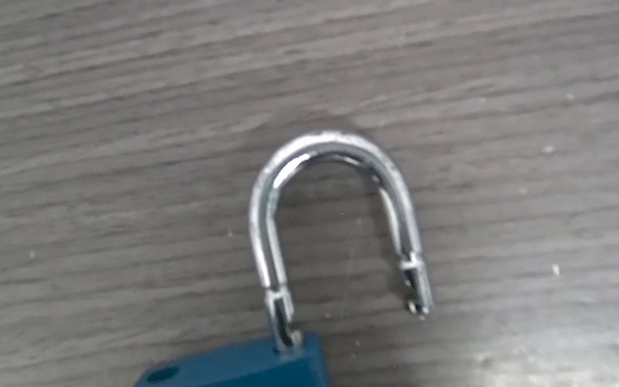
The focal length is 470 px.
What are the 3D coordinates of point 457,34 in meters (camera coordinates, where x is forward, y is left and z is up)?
(0.090, -0.027, 0.028)

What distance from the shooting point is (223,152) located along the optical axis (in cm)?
9.5

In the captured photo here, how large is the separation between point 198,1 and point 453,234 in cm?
6.6

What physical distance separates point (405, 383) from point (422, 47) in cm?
6.3

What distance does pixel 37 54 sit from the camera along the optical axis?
9.5 cm

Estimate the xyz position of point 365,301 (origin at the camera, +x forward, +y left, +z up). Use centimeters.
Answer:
(9.7, -1.1, -2.0)

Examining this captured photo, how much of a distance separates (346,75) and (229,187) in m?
0.031

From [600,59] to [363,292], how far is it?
5.9 cm

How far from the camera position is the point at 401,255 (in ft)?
0.307

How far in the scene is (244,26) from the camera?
0.092m

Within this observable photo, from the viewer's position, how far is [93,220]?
0.098m

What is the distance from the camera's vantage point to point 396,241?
3.69 inches

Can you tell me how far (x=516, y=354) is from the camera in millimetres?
96

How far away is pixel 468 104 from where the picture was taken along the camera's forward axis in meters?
0.091

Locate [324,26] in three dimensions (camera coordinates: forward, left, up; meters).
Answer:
(0.091, -0.003, 0.030)

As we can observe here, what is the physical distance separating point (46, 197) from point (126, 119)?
0.98 inches

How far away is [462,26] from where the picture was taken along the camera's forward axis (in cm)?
9.0
